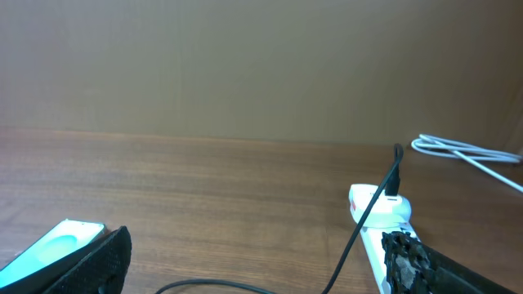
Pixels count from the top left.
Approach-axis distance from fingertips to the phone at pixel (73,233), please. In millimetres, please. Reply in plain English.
To be level with the phone at pixel (73,233), the gripper must still advance 191 millimetres.
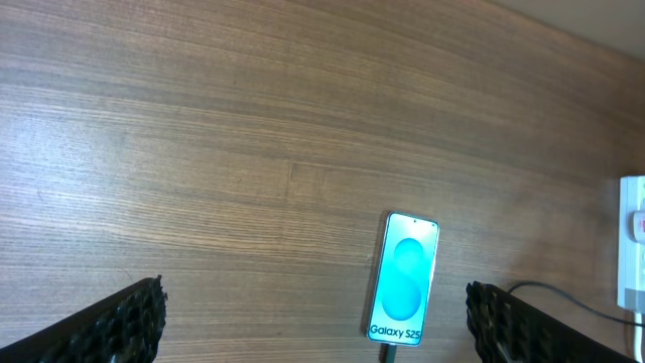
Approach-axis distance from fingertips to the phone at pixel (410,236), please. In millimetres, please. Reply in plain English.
To be level with the phone at pixel (410,236), the gripper must still advance 251 millimetres.
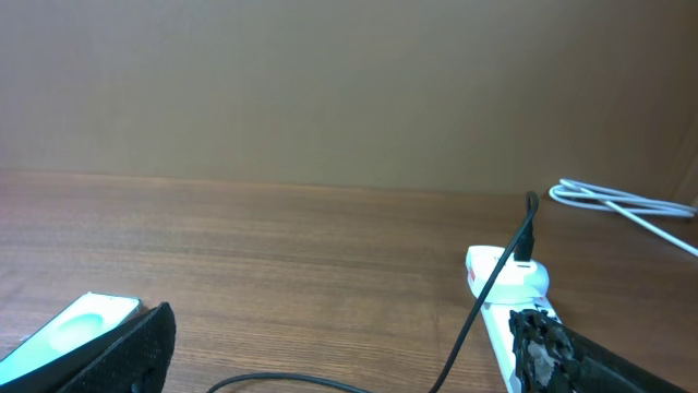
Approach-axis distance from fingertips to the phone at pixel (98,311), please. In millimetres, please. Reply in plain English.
To be level with the phone at pixel (98,311), the gripper must still advance 190 millimetres.
